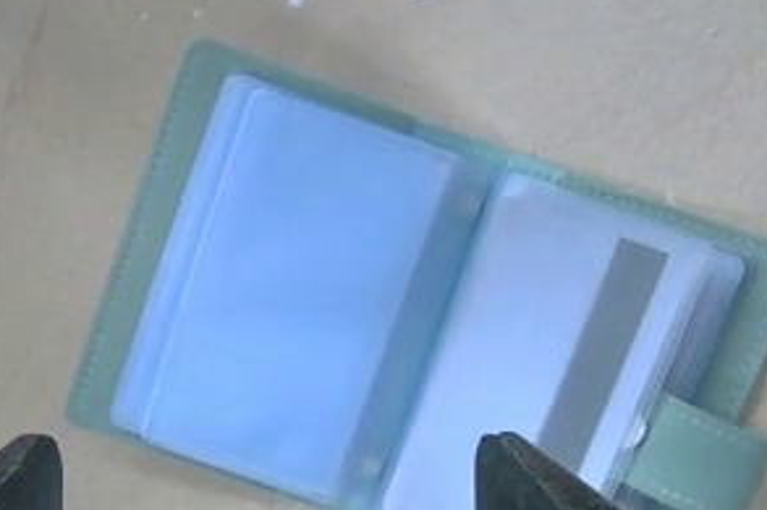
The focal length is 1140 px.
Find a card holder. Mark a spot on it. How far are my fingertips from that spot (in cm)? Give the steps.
Where the fingertips would meet: pixel (265, 457), depth ≈ 15.0 cm
Card holder: pixel (391, 294), depth ≈ 28.2 cm
Forward = object depth - fingertip depth = 28.2 - 15.0 = 13.2 cm
Right of the fingertips ≈ 3.0 cm
Down from the fingertips ≈ -2.7 cm
Straight-line distance = √(forward² + right² + down²) = √(13.2² + 3.0² + (-2.7)²) = 13.8 cm
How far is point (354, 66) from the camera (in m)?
0.306
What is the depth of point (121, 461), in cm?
34.5
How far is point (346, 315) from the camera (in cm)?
28.6
